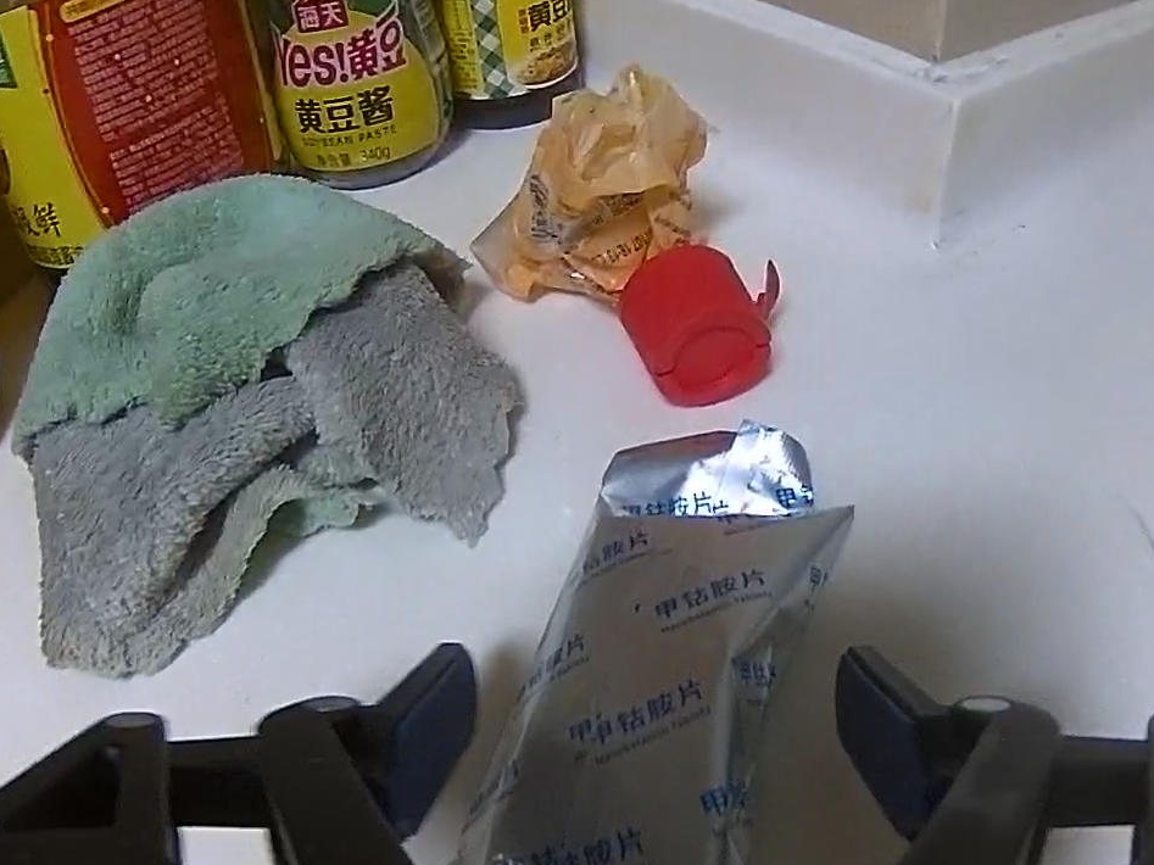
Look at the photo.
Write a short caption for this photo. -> Gripper reaching for a foil packet
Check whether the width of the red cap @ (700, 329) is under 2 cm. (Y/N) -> N
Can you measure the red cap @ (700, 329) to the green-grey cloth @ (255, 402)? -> The distance is about 11.0 cm.
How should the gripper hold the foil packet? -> Gently, by its sides, without crushing it
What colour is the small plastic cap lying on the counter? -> Red
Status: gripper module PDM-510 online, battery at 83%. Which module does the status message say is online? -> PDM-510
